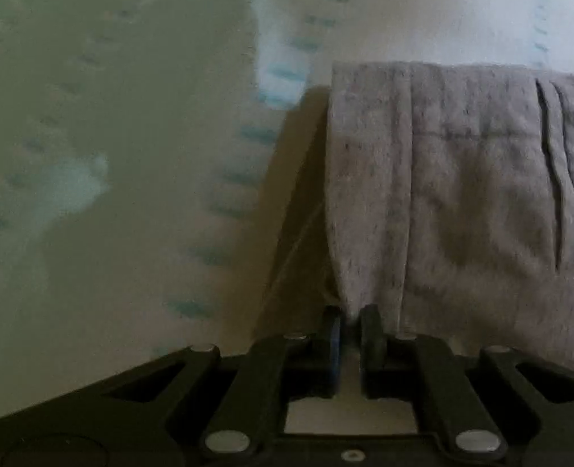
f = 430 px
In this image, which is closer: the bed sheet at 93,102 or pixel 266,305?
Pixel 266,305

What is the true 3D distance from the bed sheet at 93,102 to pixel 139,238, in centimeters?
9.7 centimeters

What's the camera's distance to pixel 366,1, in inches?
9.8 inches

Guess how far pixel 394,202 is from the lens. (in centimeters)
16.1 centimeters

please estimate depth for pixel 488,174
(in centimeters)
15.9 centimeters

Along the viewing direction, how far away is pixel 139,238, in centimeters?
20.7 centimeters

